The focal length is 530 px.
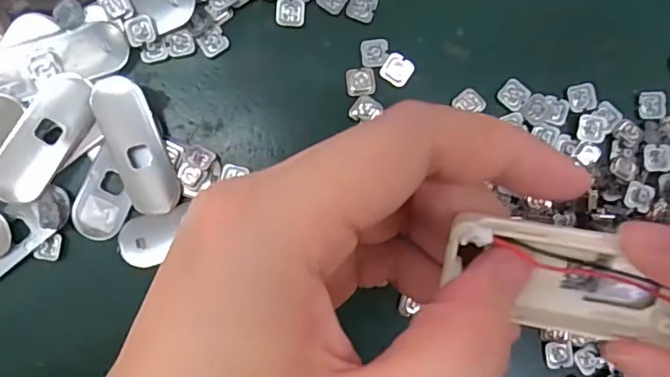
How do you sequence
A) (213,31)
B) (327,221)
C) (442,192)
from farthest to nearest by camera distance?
(213,31), (442,192), (327,221)

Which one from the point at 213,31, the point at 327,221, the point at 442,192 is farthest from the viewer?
the point at 213,31

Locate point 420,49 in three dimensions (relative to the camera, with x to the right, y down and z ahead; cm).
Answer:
(3.2, -5.2, 20.0)

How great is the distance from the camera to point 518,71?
0.660 ft

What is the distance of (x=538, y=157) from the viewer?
0.362ft

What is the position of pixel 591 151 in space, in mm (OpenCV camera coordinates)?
(95, -14, 198)

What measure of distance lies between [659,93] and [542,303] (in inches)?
4.79

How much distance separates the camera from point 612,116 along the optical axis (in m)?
0.198

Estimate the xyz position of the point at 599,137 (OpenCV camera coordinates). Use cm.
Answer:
(9.8, -1.9, 19.7)

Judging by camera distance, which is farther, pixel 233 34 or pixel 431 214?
pixel 233 34

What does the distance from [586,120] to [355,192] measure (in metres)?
0.137

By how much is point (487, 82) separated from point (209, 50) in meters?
0.104

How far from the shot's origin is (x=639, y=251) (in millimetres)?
108

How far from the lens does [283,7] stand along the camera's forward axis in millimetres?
197

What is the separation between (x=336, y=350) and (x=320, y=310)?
0.010 metres

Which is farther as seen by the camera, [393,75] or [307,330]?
[393,75]

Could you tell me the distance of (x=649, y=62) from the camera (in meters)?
0.203

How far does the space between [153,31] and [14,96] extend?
53 millimetres

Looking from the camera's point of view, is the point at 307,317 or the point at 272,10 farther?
the point at 272,10

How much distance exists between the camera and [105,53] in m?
0.192

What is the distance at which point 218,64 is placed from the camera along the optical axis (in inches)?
7.80

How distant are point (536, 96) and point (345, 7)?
0.079 metres

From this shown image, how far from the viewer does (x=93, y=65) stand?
19.1cm
